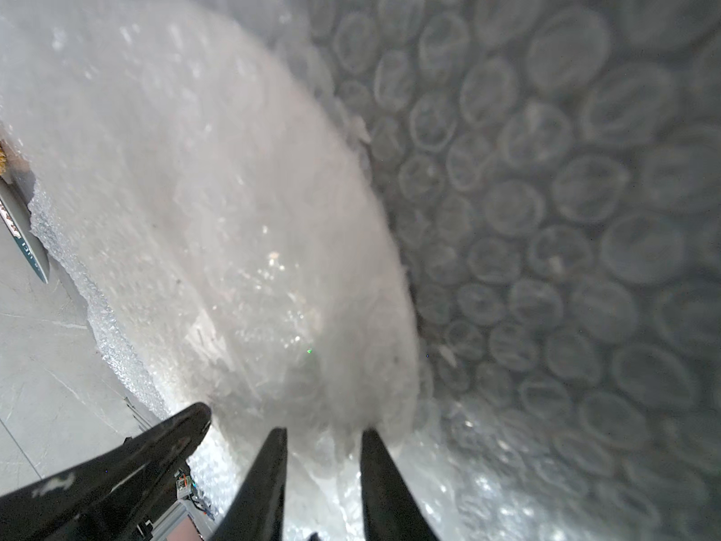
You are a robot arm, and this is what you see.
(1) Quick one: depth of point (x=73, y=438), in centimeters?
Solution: 57.3 centimeters
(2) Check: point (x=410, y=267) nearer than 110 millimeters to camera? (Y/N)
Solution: Y
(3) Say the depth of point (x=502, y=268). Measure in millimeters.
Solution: 62 millimeters
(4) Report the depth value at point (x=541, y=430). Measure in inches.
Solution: 2.8 inches
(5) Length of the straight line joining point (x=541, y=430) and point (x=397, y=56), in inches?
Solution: 3.1 inches
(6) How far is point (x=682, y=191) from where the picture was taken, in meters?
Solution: 0.045 meters
